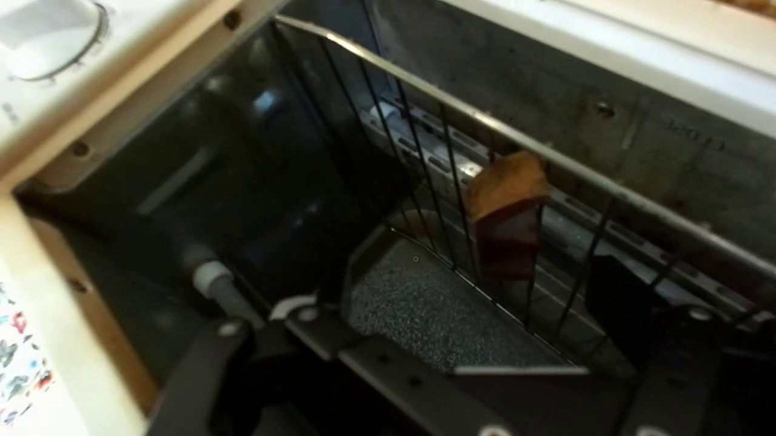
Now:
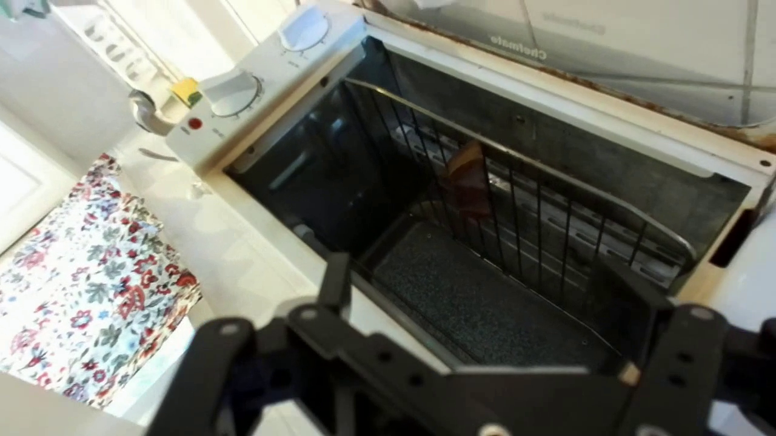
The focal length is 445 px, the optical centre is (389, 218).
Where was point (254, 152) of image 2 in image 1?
[88, 153]
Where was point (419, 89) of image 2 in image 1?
[411, 43]
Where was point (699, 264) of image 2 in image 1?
out of view
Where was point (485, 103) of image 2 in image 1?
[533, 75]
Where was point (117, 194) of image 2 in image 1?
hidden
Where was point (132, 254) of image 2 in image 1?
hidden
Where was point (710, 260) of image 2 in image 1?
out of view
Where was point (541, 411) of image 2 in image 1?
on the gripper
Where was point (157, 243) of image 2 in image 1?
hidden
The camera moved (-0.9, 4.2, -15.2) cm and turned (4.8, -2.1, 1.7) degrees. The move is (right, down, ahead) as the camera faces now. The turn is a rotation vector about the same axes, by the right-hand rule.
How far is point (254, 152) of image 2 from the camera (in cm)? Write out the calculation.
Same point in image 1: (88, 153)
Lens distortion: small
Without the rotation = (88, 153) rotated by (-4.8, 2.1, -1.7) degrees = (112, 200)
Parallax in x = 112 − 254 = -142 px
Pixels from centre = 112 − 389 = -277 px
Depth = (focal length × move right − pixels from centre × move ahead) / parallax = (445 × (-0.9) − (-277) × (-15.2)) / (-142) = (-400.5 − 4210.4) / (-142) = -4610.9 / (-142) = 32.5 cm
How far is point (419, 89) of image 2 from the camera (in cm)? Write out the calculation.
Same point in image 1: (411, 43)
Lens distortion: small
Without the rotation = (411, 43) rotated by (-4.8, 2.1, -1.7) degrees = (422, 84)
Parallax in y = 84 − 89 = -5 px, too small to triangulate
Estimated depth ≈ 37.3 cm
